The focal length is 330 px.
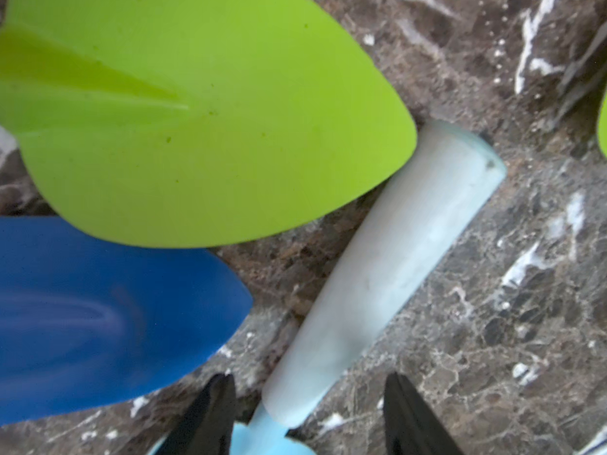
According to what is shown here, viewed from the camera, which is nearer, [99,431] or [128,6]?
[128,6]

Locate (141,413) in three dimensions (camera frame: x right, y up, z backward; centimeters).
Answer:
(-5.7, -6.1, -12.1)

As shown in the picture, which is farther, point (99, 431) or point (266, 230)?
point (99, 431)

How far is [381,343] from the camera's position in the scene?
0.427ft

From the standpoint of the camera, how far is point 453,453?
69 mm

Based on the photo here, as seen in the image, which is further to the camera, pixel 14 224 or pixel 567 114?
pixel 567 114

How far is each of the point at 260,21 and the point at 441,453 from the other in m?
0.097

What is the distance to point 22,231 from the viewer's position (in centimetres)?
8.7

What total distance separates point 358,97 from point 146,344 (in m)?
0.093

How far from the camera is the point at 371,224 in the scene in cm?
9.8

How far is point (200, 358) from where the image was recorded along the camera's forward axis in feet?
0.369

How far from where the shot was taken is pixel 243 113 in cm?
8.6

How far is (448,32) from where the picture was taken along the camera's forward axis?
9.4 cm

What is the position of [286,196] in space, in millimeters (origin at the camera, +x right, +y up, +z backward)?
(-5, 9, -96)

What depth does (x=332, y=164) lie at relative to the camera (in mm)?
91

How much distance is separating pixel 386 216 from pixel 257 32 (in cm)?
5.6

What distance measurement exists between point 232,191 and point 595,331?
0.570 feet

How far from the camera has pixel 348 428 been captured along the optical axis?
14.2 cm

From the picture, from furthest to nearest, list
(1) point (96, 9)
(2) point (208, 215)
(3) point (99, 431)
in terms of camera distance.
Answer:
(3) point (99, 431) → (2) point (208, 215) → (1) point (96, 9)

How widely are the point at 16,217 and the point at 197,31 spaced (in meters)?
0.064

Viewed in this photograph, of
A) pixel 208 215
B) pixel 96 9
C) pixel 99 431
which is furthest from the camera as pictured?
pixel 99 431

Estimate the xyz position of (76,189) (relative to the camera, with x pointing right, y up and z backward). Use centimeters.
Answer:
(-5.9, 1.0, -8.6)

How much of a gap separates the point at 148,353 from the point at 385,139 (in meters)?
0.094
